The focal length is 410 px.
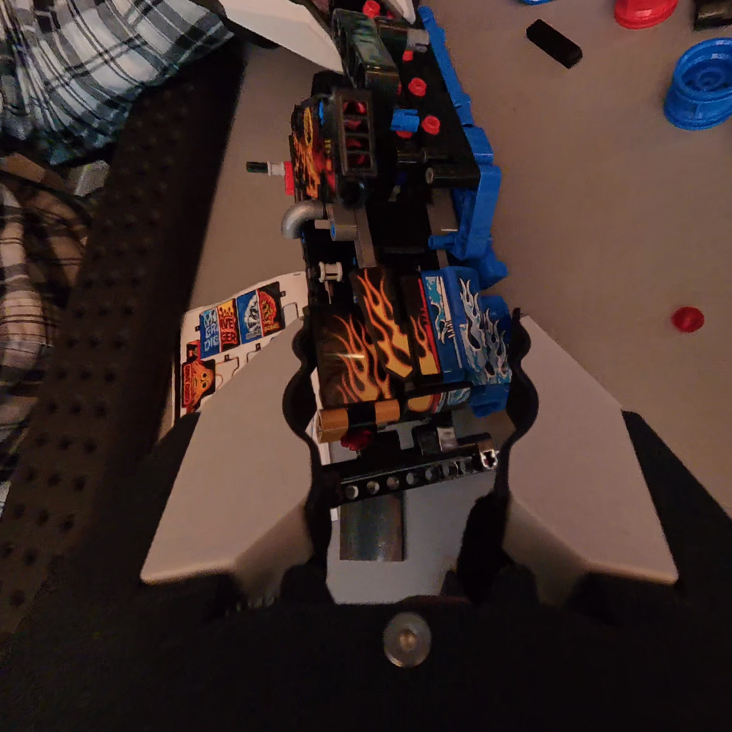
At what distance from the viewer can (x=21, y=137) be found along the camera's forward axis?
39.4 centimetres

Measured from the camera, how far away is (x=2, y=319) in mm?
301

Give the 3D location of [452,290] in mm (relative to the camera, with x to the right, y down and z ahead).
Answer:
(29, -24, 128)

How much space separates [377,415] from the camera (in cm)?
12.5

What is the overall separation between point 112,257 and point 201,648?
0.315 m

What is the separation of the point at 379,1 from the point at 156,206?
22.0 cm

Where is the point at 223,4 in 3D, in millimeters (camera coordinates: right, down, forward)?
(-52, -137, 159)

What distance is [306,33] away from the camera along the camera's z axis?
0.475ft

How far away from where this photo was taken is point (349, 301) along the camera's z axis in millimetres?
143

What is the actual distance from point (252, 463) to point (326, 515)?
17 millimetres

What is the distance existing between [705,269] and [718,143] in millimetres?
64

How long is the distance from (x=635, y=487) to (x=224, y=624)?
0.222 ft

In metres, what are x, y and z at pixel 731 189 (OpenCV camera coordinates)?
(0.164, -0.079, 0.162)

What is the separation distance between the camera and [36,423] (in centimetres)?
29.4

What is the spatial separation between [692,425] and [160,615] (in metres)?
0.183

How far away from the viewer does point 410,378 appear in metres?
0.122

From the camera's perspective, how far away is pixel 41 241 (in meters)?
0.360

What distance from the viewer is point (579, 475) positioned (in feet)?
0.235
